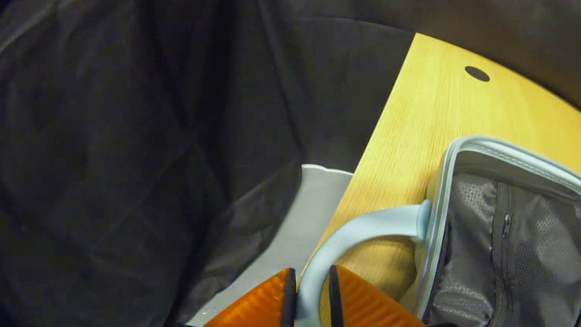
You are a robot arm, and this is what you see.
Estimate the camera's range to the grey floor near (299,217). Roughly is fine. 91 centimetres
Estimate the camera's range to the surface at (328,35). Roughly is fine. 54 centimetres
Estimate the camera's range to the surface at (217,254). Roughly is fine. 74 centimetres
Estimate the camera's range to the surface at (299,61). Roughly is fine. 64 centimetres
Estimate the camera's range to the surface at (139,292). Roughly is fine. 42 centimetres
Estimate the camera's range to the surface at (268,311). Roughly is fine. 9 centimetres
